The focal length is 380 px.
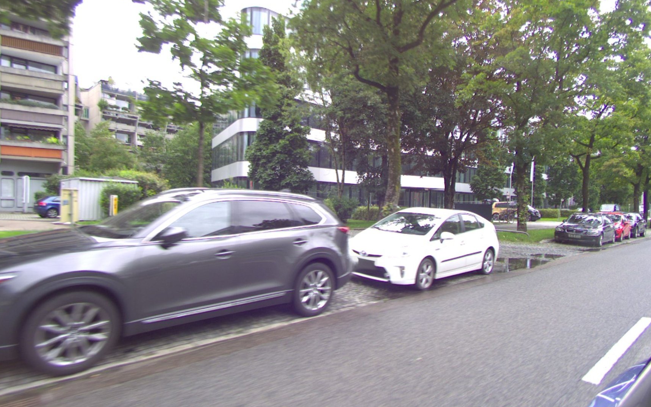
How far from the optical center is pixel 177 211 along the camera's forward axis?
406cm

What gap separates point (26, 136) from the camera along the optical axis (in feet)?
94.4

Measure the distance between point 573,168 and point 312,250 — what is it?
231 feet

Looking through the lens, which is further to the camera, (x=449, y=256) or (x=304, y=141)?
(x=304, y=141)

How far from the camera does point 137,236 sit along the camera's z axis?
147 inches

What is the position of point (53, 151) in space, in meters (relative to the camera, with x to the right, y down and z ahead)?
(-22.40, -4.17, 30.05)

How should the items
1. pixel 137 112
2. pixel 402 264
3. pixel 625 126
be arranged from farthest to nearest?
pixel 625 126 → pixel 137 112 → pixel 402 264

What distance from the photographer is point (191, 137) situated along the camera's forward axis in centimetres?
4457

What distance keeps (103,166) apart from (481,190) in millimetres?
39832

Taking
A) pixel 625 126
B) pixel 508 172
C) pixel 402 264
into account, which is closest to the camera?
pixel 402 264

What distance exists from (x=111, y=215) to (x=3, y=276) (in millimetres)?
1966

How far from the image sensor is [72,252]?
339 cm

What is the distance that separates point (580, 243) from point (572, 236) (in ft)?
1.31

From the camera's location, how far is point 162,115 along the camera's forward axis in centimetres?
775

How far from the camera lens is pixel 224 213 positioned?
467 centimetres

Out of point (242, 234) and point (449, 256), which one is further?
point (449, 256)

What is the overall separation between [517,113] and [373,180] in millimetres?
7623

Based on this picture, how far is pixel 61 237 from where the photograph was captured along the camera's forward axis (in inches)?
143

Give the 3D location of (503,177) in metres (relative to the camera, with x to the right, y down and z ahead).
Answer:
(20.88, -2.87, 45.46)

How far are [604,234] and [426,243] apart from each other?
14078 millimetres

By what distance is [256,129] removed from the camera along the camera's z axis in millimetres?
24888

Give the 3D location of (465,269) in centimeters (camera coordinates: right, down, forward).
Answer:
(303, 138, 829)

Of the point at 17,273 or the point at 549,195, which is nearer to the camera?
the point at 17,273
